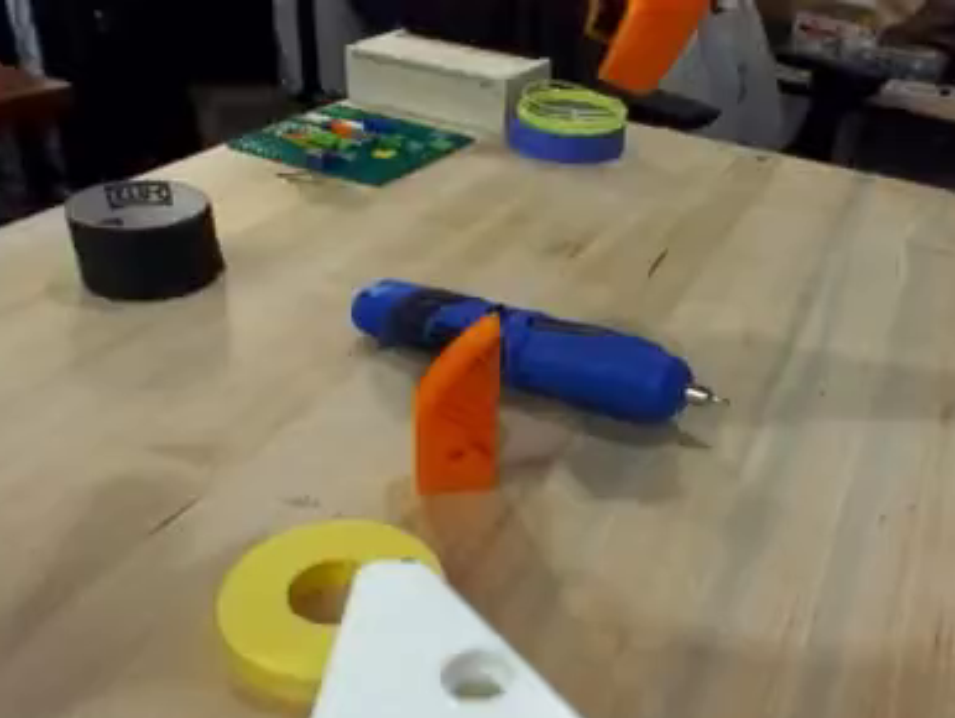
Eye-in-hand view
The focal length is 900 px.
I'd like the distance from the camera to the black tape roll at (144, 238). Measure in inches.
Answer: I'd say 21.5 inches.
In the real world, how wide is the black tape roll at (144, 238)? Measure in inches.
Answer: Best guess: 3.1 inches.
